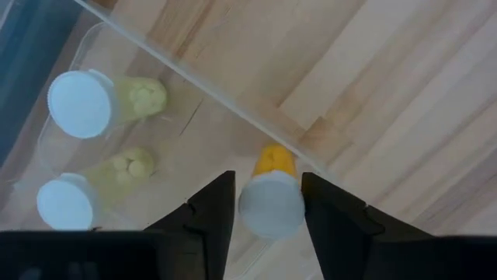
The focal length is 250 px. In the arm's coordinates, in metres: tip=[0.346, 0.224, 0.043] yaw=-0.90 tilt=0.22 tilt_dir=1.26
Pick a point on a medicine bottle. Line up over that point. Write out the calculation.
Medicine bottle: pixel (271, 198)
Spot straight below the gripper: (273, 186)
Gap right in the image ≈ 0.000 m
Gap up in the image ≈ 0.001 m
Image right, in the arm's axes = (cos(yaw), sin(yaw)) = (cos(-0.90), sin(-0.90)) = (0.622, -0.783)
Image up, in the arm's axes = (-sin(yaw), cos(yaw)) = (0.783, 0.622)
Move = gap right · image right + gap up · image up = 0.000 · (0.622, -0.783) + 0.001 · (0.783, 0.622) = (0.001, 0.001) m
New position = tip + move = (0.346, 0.224) + (0.001, 0.001) = (0.347, 0.225) m
Length of the move = √(0.001² + 0.001²) = 0.001 m
Lined up before the move (within 0.02 m)? 0.001 < 0.02, so yes
